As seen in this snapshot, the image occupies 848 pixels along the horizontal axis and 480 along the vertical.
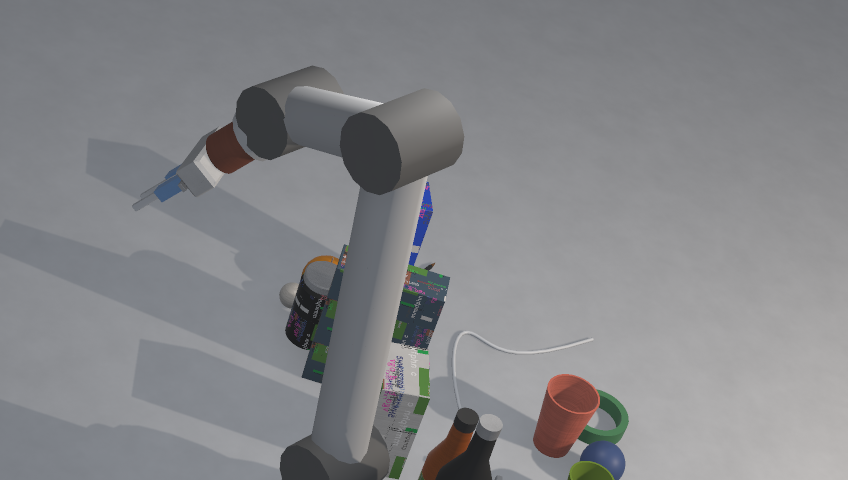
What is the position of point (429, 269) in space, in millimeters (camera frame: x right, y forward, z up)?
(9, 2974, -47)

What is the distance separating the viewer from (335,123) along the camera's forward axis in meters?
2.228

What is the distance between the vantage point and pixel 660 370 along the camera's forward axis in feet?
9.671

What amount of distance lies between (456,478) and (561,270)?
79.4 centimetres

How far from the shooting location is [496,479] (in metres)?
2.638

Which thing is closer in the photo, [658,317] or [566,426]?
[566,426]

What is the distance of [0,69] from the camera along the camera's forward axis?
3072 millimetres

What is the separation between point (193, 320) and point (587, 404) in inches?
23.41

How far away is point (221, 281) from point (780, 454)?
90.4cm

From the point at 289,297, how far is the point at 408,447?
0.352 meters

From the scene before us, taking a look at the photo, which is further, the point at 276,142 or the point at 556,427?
the point at 556,427

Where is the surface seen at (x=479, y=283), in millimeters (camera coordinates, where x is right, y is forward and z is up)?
(90, 2990, -70)

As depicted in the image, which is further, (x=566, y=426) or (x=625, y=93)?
(x=625, y=93)

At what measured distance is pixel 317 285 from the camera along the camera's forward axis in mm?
2681

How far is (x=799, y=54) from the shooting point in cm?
384.0

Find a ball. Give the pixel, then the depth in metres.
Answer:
[605, 457], 2.669 metres

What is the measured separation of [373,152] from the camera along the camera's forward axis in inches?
83.39

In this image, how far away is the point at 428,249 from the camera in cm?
302.0
